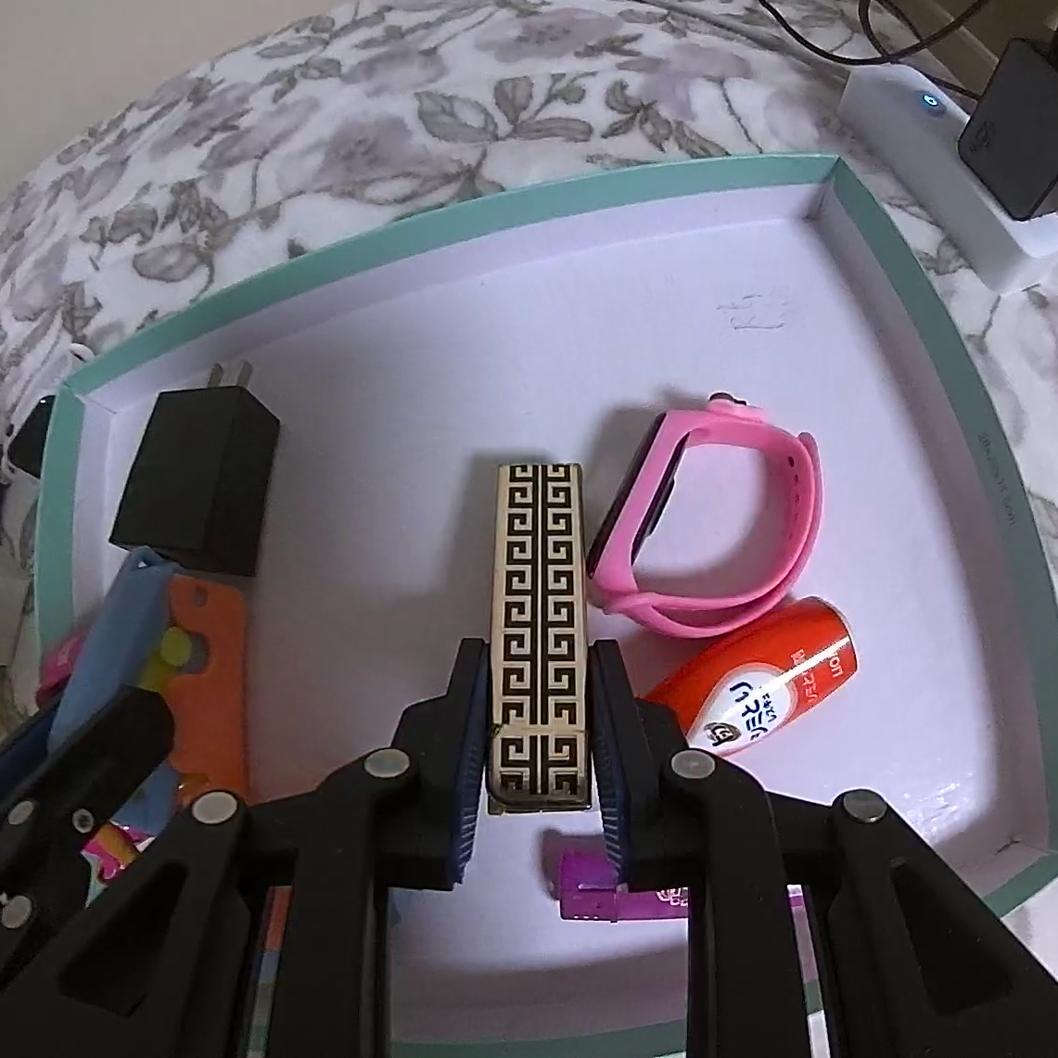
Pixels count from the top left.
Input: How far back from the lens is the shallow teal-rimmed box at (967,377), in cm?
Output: The depth is 12.2cm.
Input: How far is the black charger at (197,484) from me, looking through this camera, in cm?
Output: Looks like 13.6cm.
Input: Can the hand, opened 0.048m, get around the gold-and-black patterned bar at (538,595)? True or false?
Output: true
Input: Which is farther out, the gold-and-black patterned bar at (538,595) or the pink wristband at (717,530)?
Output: The pink wristband is the more distant one.
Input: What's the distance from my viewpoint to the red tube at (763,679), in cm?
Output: About 11.2cm from the camera.
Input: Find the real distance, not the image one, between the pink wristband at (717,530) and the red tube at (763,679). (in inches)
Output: I get 1.7in.
